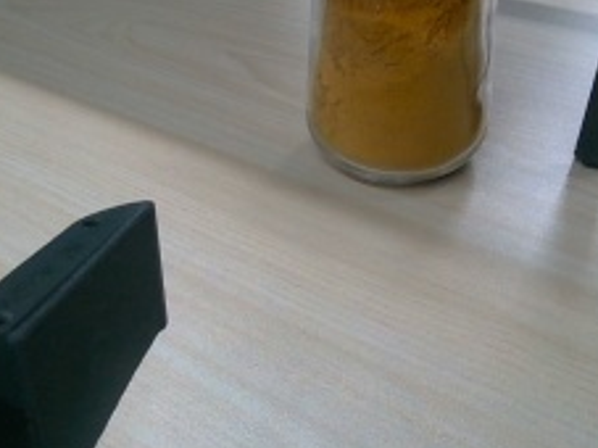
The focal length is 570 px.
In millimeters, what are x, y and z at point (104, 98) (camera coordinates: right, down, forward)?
(-57, -37, 174)

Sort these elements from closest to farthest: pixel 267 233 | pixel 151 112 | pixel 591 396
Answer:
pixel 591 396 < pixel 267 233 < pixel 151 112

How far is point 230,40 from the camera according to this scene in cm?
19.9

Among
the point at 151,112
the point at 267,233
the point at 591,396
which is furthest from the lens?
the point at 151,112

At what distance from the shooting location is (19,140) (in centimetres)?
15.9

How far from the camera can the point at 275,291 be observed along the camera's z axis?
0.373 ft

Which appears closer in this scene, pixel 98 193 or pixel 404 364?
pixel 404 364

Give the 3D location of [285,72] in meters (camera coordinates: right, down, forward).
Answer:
(-0.004, -0.048, 0.180)

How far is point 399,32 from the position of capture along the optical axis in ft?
0.372

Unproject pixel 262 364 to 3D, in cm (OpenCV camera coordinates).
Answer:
(-0.6, 2.4, 10.2)

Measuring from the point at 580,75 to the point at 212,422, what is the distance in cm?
14.9

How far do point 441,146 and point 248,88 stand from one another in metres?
0.070

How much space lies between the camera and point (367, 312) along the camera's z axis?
4.27 inches

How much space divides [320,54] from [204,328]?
0.063 meters

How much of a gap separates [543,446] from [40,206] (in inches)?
4.57

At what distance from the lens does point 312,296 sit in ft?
0.369

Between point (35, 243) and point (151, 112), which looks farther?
point (151, 112)

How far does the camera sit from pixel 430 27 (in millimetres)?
112

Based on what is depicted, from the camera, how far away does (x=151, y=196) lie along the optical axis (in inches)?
5.46

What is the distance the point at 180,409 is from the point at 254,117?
0.290 feet

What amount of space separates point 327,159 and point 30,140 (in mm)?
81

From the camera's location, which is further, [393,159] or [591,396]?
[393,159]

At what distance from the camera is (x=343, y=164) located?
137mm
